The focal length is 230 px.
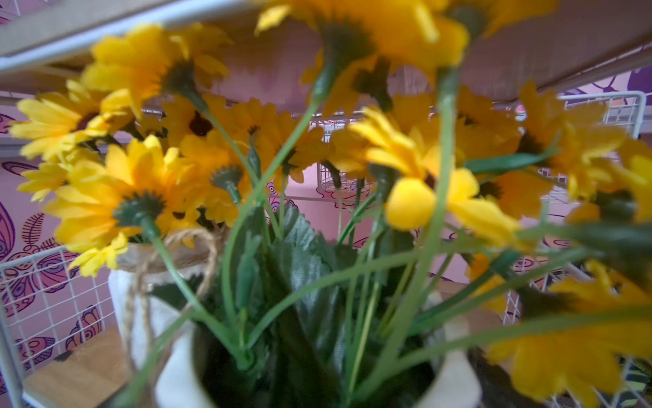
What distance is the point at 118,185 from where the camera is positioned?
88 mm

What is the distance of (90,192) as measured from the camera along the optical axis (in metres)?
0.09

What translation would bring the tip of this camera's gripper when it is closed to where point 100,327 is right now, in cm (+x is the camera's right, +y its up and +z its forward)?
(-51.9, -22.8, 44.1)

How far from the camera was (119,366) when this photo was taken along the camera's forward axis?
14.6 centimetres

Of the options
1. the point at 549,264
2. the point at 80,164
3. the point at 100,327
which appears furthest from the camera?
the point at 100,327

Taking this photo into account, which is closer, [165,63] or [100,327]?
[165,63]

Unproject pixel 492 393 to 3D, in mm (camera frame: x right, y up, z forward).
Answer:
(42, -44, 56)

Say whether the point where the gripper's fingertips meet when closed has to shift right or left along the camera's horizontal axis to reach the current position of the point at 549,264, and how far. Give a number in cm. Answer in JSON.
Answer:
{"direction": "right", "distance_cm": 4.8}

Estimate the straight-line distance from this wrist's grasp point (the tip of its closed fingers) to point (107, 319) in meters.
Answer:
0.72

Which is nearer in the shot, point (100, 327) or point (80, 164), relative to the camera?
point (80, 164)

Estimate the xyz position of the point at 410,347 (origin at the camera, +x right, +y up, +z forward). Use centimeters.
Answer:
(2.5, -3.9, 6.4)

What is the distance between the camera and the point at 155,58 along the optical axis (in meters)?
0.06

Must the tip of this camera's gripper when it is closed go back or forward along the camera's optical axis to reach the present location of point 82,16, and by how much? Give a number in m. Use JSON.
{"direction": "back", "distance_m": 0.037}

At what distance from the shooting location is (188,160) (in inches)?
3.60

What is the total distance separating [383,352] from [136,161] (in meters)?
0.10

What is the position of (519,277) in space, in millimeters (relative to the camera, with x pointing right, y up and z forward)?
(46, -17, 53)

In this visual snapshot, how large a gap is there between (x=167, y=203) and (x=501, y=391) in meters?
0.12

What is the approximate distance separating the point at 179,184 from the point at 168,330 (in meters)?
0.05

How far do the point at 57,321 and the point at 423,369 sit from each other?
0.72m

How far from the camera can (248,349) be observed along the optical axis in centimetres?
6.5

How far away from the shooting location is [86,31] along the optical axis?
0.198ft

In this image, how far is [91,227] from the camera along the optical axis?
0.295ft

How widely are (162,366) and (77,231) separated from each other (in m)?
0.06

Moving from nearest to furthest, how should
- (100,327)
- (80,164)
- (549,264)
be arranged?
(549,264), (80,164), (100,327)

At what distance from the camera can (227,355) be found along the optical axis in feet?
0.24

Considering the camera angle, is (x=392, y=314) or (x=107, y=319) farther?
(x=107, y=319)
